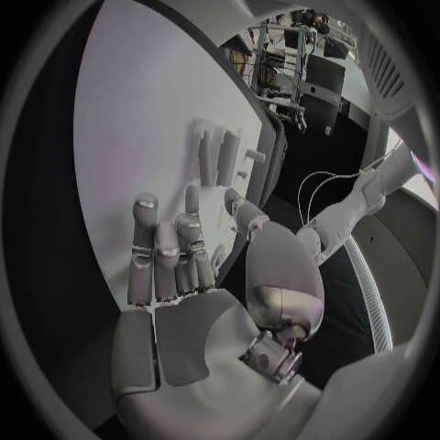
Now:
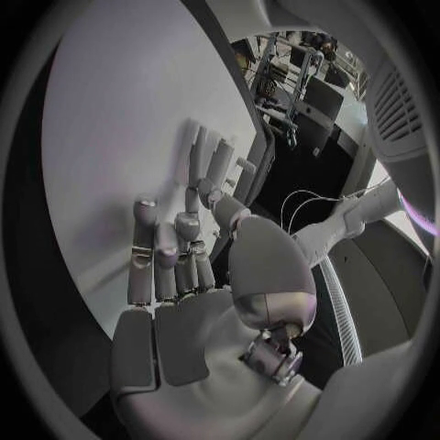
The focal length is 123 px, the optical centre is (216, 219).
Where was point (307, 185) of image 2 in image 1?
[322, 166]
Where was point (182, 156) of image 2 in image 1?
[193, 154]
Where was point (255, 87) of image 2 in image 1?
[255, 79]
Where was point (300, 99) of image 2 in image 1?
[302, 80]
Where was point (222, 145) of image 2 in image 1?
[228, 136]
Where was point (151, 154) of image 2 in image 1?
[165, 156]
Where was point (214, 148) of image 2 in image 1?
[221, 141]
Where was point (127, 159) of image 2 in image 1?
[145, 163]
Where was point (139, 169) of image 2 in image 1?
[156, 170]
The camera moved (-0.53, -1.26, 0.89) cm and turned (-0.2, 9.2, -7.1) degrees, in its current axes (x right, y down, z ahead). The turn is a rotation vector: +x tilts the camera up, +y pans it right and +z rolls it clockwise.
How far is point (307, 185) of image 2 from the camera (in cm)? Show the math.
In image 1: (322, 166)
Lens distortion: too large to triangulate
Estimated depth ~ 160.7 cm
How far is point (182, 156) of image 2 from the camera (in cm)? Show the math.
In image 1: (193, 154)
Lens distortion: too large to triangulate
Estimated depth ~ 12.2 cm
